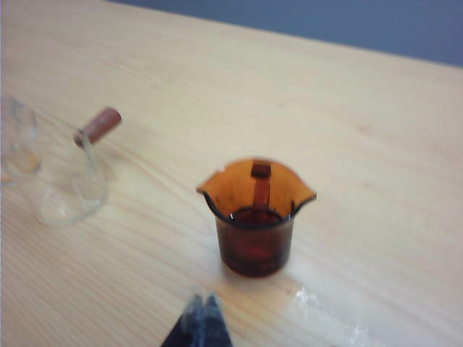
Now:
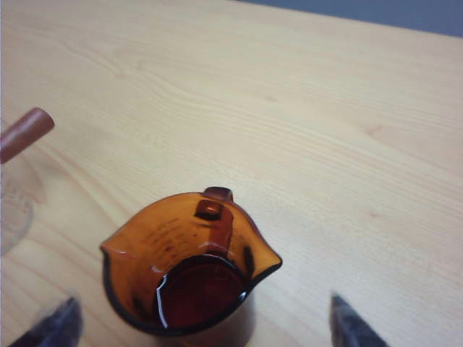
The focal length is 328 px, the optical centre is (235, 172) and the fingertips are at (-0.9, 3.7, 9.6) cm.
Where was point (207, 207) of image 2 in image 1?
[259, 167]
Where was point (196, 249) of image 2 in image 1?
[248, 201]
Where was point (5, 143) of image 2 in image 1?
[89, 131]
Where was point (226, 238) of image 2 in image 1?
[270, 192]
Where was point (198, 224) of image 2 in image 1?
[252, 182]
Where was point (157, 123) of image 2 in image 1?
[193, 123]
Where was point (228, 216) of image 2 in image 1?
[275, 173]
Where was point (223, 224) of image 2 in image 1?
[269, 181]
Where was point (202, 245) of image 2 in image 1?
[253, 198]
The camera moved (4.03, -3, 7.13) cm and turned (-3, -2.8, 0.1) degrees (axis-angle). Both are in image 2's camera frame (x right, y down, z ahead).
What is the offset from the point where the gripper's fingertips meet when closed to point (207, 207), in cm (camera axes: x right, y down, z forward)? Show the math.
In image 1: (259, 167)
Lens distortion: small
Corrected for the turn = (259, 167) rotated by (3, 2.8, -0.1) degrees = (275, 150)
Disparity in x = 275 − 207 = 68 px
Pixels from centre = 275 − 235 = 40 px
Depth = (focal length × move right − pixels from centre × move ahead) / disparity = (328 × 4.03 − 40 × 7.13) / 68 = (1321.84 − 285.2) / 68 = 1036.64 / 68 = 15.2 cm
Right of the camera = (x − centre x) × depth / focal length = (207 − 235) × 15.2 / 328 = -1.3 cm
Down from the camera = (y − centre y) × depth / focal length = (207 − 172) × 15.2 / 328 = 1.6 cm
Offset = (right, down, depth) − fingertips = (-1.3, 1.6, 15.2) − (-0.9, 3.7, 9.6) = (-0.4, -2.1, 5.6) cm
Between the fingers? no
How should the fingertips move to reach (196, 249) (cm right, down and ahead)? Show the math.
In image 1: (248, 201)
Lens distortion: small
Corrected for the turn = (248, 201) rotated by (3, 2.8, -0.1) degrees = (264, 184)
Disparity in x = 264 − 196 = 68 px
Pixels from centre = 264 − 235 = 29 px
Depth = (focal length × move right − pixels from centre × move ahead) / disparity = (328 × 4.03 − 29 × 7.13) / 68 = (1321.84 − 206.77) / 68 = 1115.07 / 68 = 16.4 cm
Right of the camera = (x − centre x) × depth / focal length = (196 − 235) × 16.4 / 328 = -1.9 cm
Down from the camera = (y − centre y) × depth / focal length = (249 − 172) × 16.4 / 328 = 3.8 cm
Offset = (right, down, depth) − fingertips = (-1.9, 3.8, 16.4) − (-0.9, 3.7, 9.6) = (-1.0, 0.1, 6.8) cm
Between the fingers? no
